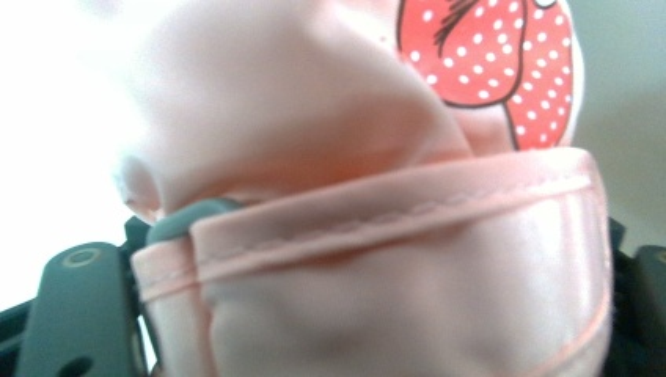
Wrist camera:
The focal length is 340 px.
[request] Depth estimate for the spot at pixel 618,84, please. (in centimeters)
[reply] 13.5 cm.
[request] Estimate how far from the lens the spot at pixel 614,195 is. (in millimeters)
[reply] 134 mm.
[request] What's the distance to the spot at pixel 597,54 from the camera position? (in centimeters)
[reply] 13.6 cm.
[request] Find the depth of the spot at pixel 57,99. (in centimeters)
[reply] 13.3 cm.
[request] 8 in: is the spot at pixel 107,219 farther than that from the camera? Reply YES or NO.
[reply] NO.
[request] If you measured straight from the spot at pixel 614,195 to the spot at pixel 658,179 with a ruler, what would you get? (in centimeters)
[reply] 1.9 cm.
